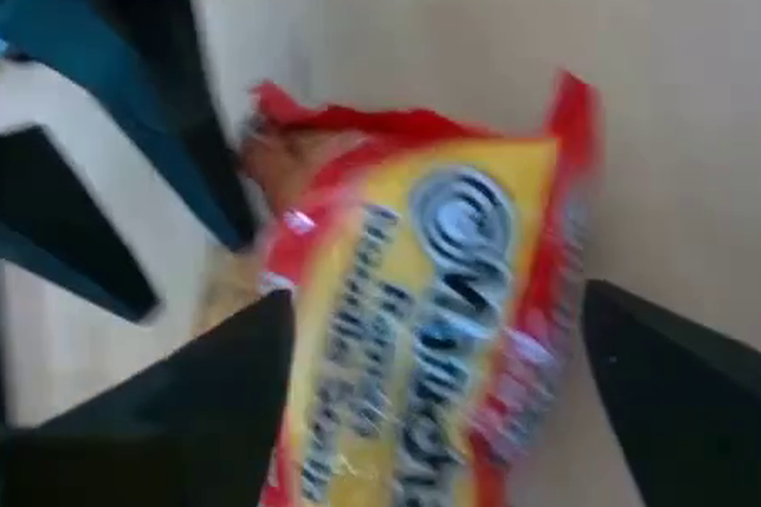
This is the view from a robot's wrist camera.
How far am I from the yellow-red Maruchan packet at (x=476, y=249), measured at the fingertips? About 1.7 centimeters
